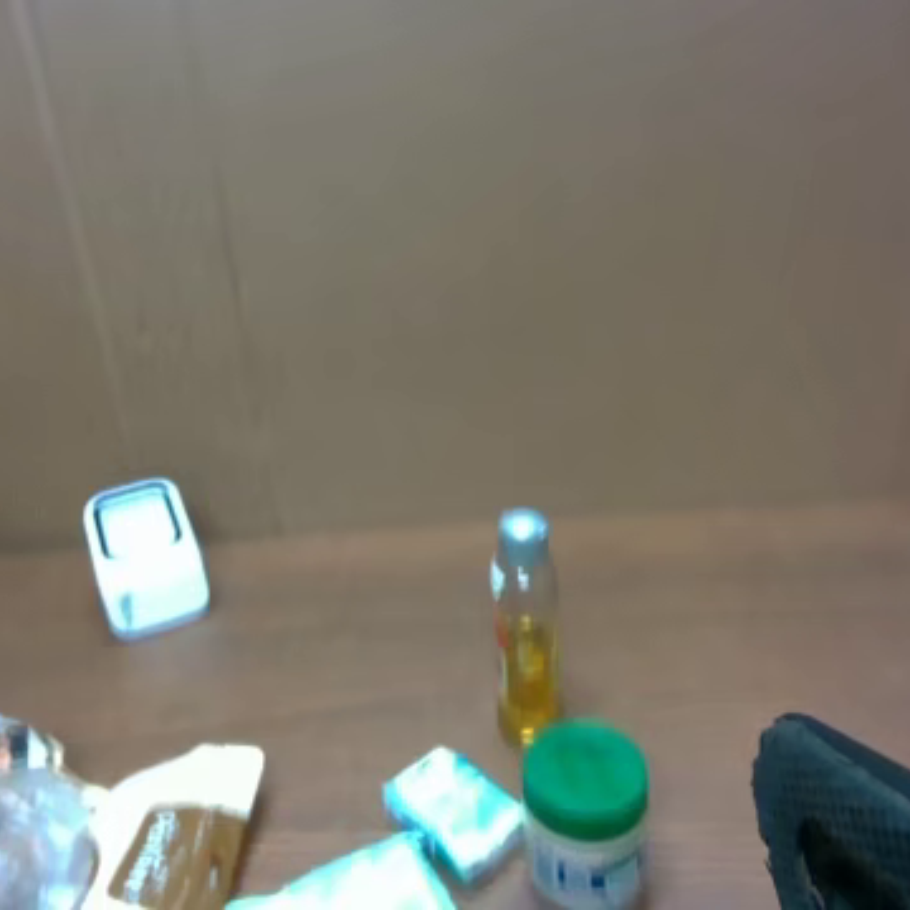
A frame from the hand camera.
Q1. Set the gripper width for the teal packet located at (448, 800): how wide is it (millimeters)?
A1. About 53 mm

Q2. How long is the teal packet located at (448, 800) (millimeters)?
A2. About 79 mm

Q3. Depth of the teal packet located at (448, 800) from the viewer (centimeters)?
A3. About 49.0 cm

